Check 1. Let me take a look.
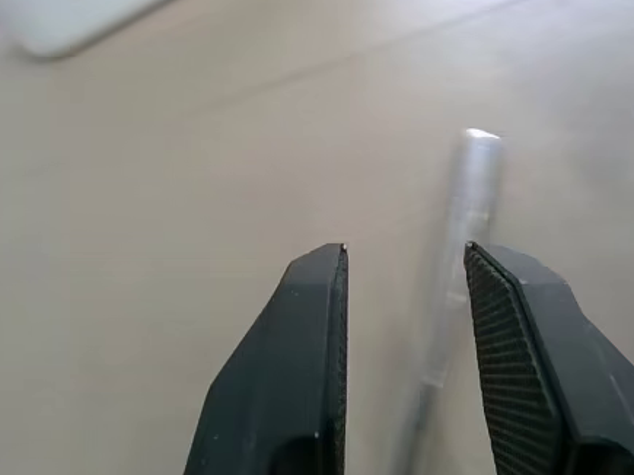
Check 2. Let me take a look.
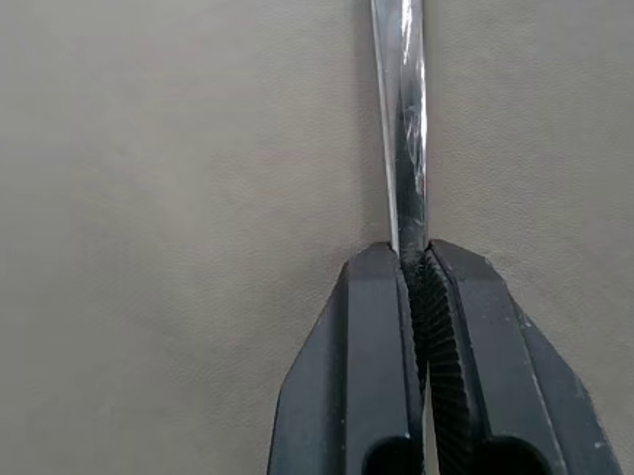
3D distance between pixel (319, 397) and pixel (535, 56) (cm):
8
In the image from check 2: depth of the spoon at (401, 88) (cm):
11
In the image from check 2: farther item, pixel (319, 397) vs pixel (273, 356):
pixel (273, 356)
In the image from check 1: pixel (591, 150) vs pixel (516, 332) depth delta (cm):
9
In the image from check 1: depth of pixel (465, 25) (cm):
22
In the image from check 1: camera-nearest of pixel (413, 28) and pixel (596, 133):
pixel (596, 133)
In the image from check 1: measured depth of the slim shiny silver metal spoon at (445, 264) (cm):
15
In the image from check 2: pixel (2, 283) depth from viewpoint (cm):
11
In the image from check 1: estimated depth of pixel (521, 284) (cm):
8
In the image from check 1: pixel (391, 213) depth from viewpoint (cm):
17
